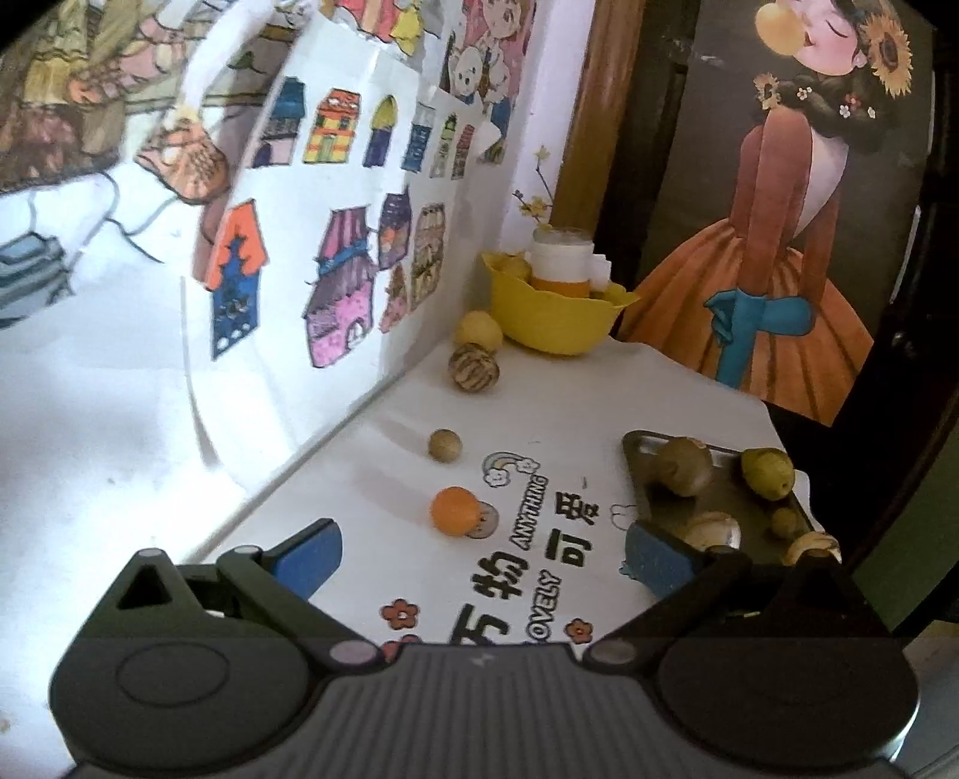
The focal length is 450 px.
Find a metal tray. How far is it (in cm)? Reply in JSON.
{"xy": [727, 493], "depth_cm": 39.2}
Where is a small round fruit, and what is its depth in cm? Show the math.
Position in the image: (454, 509)
Endpoints: (441, 490), (469, 532)
Apparent size = √((469 − 441)² + (532 − 490)²) = 50 px
Physical size ≈ 3.4 cm
Distance = focal length × physical size / apparent size = 450 × 3.4 / 50 = 30.6 cm
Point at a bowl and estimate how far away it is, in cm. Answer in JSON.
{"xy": [551, 323], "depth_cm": 53.2}
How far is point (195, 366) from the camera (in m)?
0.19
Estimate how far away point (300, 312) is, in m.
0.25
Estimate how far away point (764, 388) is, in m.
0.85
